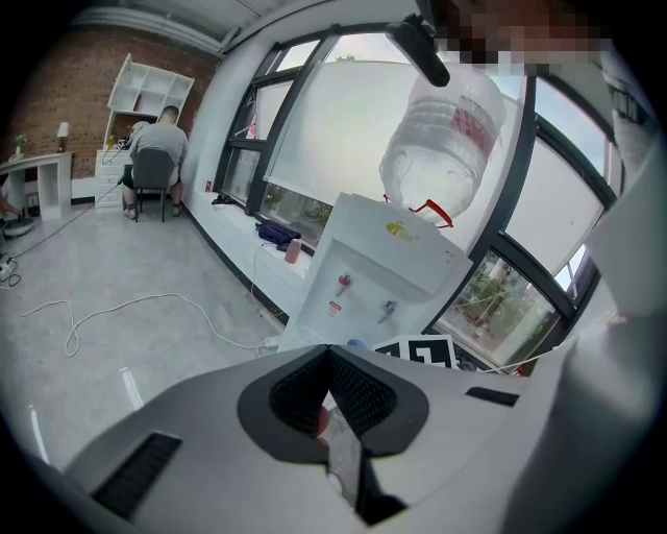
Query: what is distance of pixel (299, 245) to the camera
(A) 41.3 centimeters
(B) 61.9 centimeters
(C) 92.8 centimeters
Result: C
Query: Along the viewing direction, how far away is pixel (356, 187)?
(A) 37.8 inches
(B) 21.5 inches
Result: A
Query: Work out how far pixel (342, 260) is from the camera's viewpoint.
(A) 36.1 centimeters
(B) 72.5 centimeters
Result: A
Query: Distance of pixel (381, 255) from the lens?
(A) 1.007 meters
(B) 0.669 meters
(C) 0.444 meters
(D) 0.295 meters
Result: D
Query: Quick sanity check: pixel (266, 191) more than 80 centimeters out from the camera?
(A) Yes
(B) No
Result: A
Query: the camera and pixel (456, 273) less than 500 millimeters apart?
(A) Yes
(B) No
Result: A
